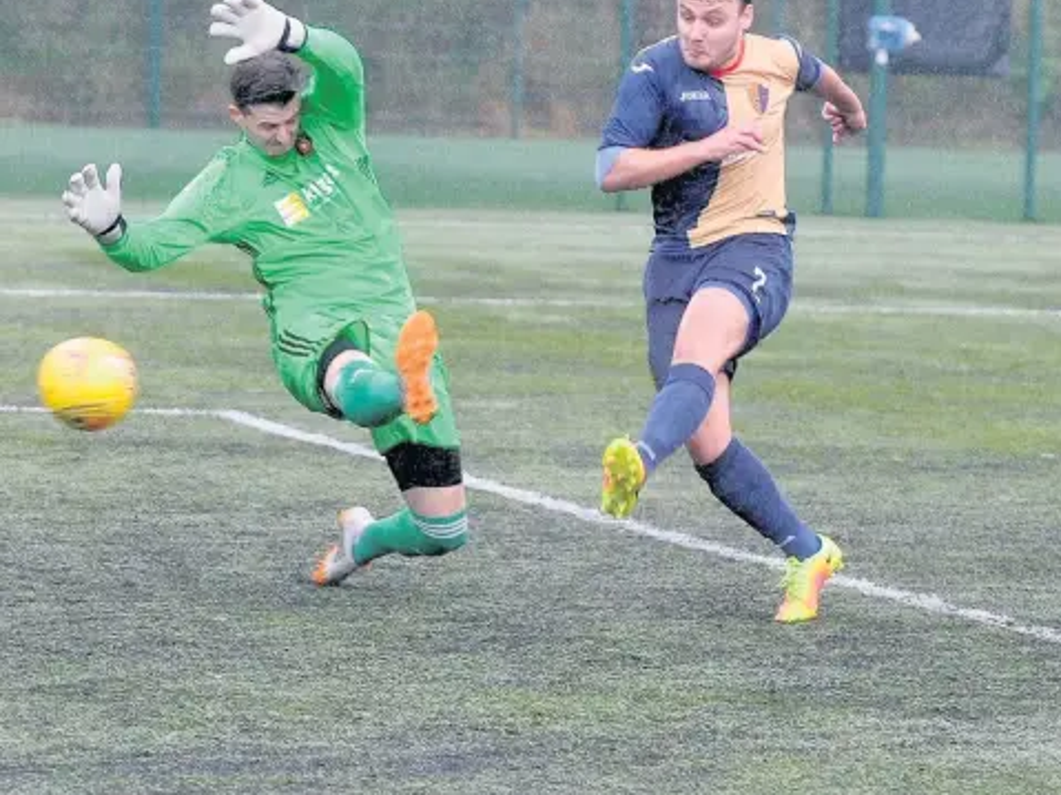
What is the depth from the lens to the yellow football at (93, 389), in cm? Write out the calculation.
Edges: (36, 383), (138, 383)
Physical span parallel to the image plane ≈ 27.5 cm
Span in the image = 138 - 36 = 102 px
Focal length ≈ 5790 px
Depth = focal length × physical span / span in the image = 5790 × 27.5 / 102 = 1561.0 cm
